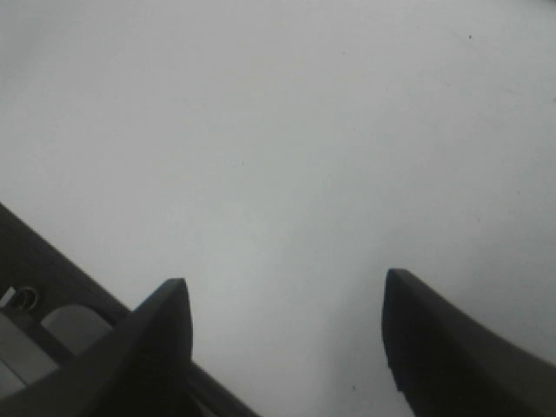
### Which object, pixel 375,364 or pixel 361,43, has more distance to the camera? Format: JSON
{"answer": "pixel 361,43"}

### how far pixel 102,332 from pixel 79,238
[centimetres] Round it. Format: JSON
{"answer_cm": 6}

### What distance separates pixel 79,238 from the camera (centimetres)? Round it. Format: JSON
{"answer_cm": 29}

